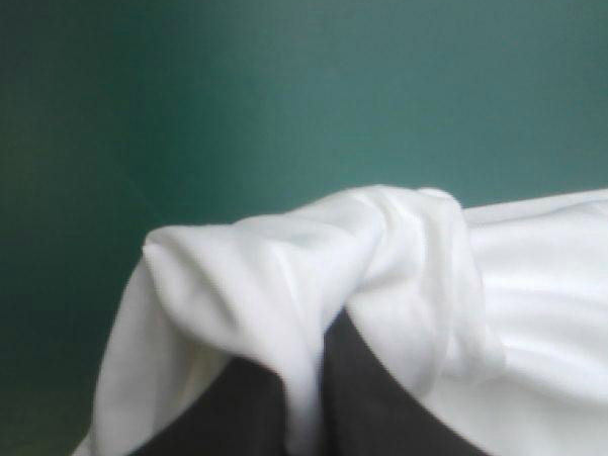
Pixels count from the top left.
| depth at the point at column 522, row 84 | 8.2 in |
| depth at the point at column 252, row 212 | 7.5 in |
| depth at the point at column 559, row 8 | 8.6 in |
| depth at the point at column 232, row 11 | 8.4 in |
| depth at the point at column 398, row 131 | 7.9 in |
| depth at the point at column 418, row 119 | 8.0 in |
